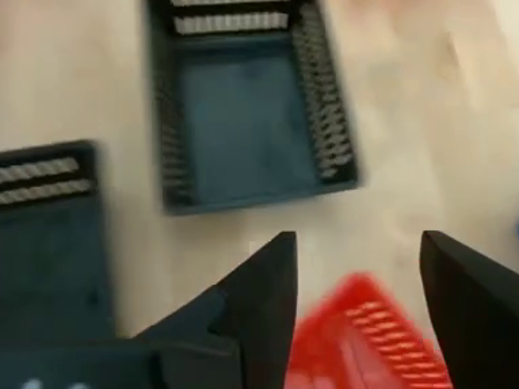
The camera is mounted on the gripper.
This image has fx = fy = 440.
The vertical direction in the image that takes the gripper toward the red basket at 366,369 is down.
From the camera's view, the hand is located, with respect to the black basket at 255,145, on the right.
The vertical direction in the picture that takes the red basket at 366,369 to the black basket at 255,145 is up.
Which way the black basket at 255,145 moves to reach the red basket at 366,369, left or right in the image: right.
